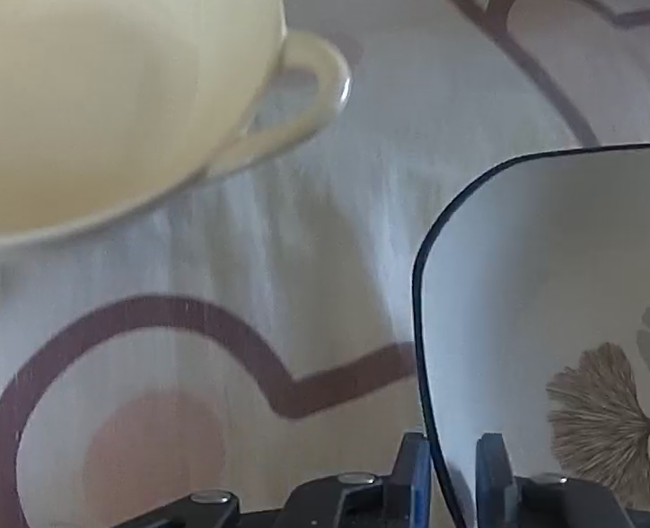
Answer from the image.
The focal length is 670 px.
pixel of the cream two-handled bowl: (38, 69)
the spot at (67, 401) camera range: 20.2 centimetres
